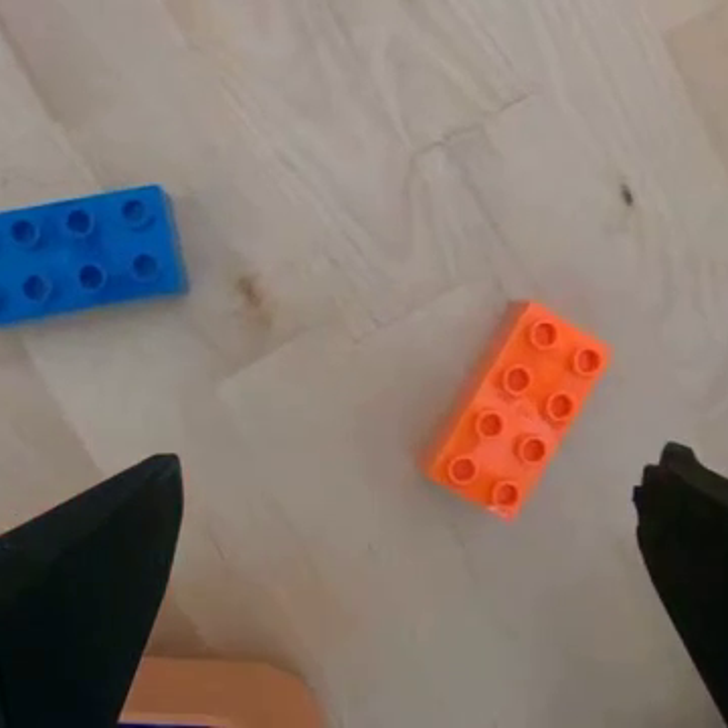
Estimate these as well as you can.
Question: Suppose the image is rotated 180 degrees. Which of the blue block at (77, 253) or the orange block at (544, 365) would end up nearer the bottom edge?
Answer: the blue block

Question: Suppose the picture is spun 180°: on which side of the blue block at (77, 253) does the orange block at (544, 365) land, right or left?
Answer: left

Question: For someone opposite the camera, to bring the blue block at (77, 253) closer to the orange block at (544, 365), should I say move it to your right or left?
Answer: left

